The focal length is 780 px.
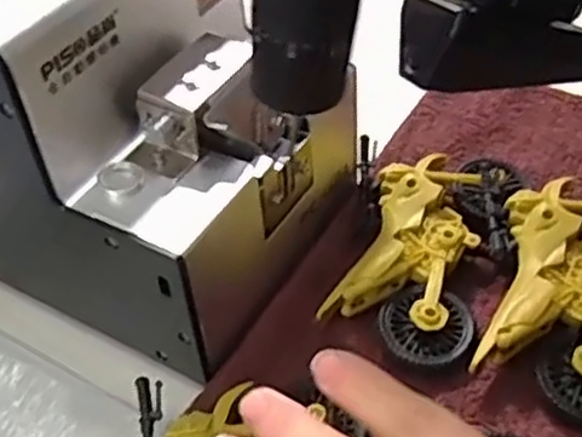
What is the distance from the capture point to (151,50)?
302mm

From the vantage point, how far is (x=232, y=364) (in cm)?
30.0

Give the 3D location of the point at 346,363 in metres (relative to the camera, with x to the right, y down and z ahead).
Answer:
(0.016, 0.043, 0.232)

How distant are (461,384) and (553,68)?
0.122m

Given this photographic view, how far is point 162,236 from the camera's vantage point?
26.2 cm

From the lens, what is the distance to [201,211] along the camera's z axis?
26.9 centimetres

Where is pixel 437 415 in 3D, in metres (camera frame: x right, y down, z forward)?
(0.039, 0.052, 0.209)

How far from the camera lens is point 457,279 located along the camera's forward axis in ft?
1.097

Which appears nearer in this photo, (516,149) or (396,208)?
(396,208)

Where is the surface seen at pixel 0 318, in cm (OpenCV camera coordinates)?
(-12.8, 4.4, 34.3)

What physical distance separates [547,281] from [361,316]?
75 mm

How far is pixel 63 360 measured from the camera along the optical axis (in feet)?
1.073

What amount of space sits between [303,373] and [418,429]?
9.9 cm

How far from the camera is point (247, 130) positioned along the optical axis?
293 mm

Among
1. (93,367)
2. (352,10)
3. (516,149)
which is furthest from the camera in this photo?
(516,149)

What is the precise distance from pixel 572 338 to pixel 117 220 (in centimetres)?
17.8

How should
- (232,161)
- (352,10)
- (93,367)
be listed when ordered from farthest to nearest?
(93,367), (232,161), (352,10)

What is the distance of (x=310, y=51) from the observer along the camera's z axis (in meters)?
0.236

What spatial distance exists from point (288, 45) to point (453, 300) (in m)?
0.135

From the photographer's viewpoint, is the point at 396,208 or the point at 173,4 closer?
the point at 173,4

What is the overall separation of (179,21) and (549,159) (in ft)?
0.649

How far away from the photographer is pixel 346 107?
0.346 metres

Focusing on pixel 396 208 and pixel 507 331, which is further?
pixel 396 208
